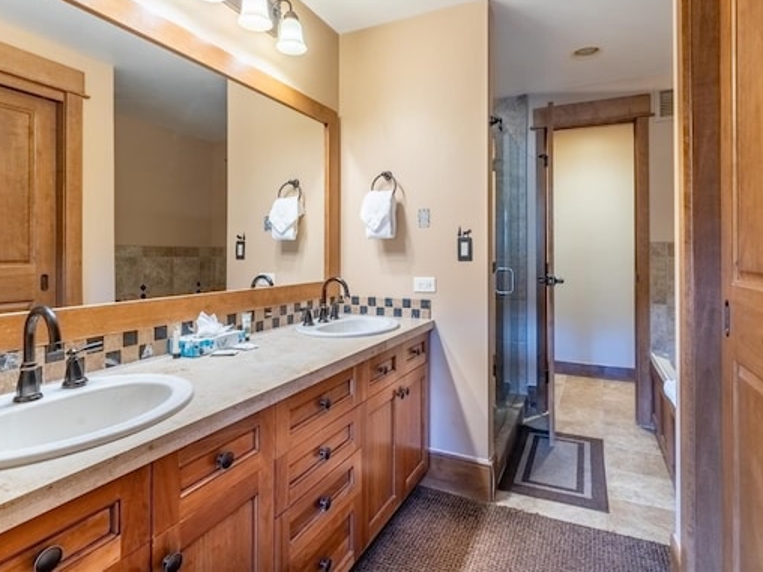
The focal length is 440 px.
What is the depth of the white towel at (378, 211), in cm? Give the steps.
Edge pixels: (377, 190), (377, 239)
True span ≈ 26.2 cm
Span in pixels = 239 - 190 = 49 px
Depth = focal length * true span / span in pixels = 440 * 26.2 / 49 = 235.3 cm
